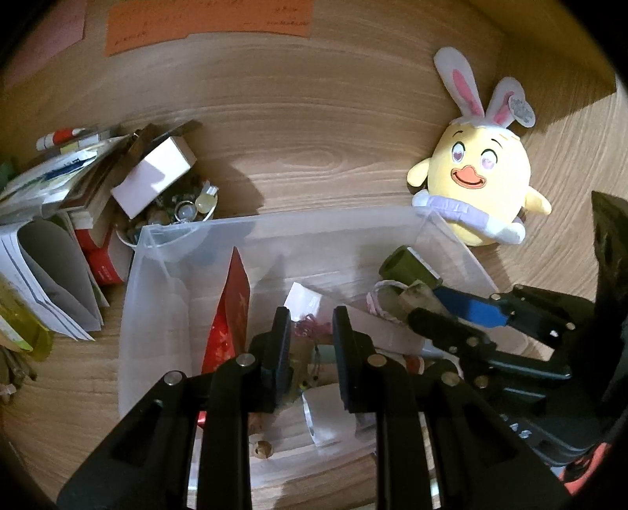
[request] Nearer to camera: point <392, 248>, or the pink charm located at <307, 329>?
[reply] pink charm located at <307, 329>
[request] which of point <160, 294> and point <375, 223> does the camera see from farther away
[reply] point <375, 223>
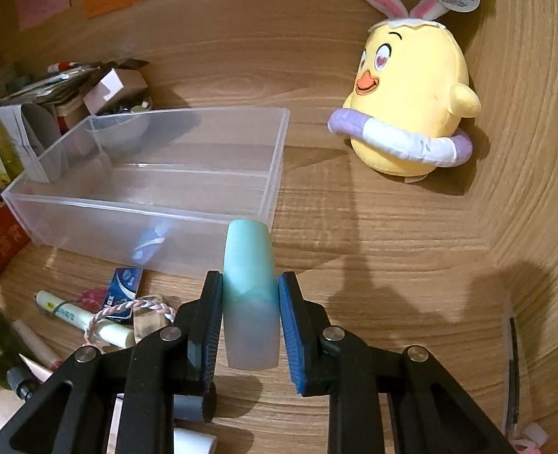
[request] Nearer to camera: the mint-green capsule-shaped tube located at <251, 297>, or point <97, 215>?
[reply] mint-green capsule-shaped tube located at <251, 297>
[request] which of point <186, 229> and point <98, 70> does the camera see from farther away
[reply] point <98, 70>
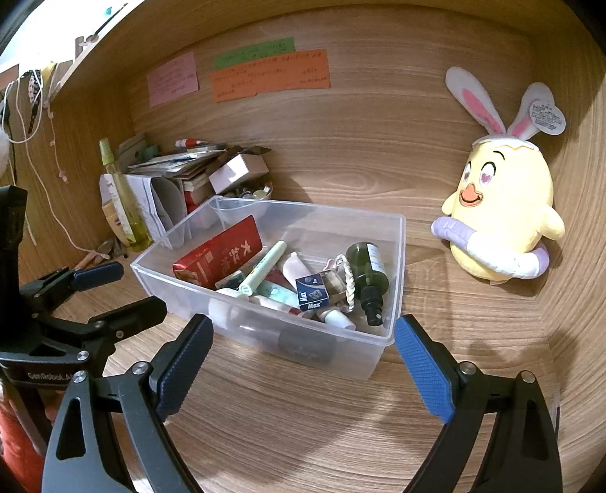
[request] Nearer to camera: the chick located at <502, 212>, or point <172, 421>?
[reply] point <172, 421>
[request] which of point <395, 141> and point <167, 297> does the camera see from farther away
[reply] point <395, 141>
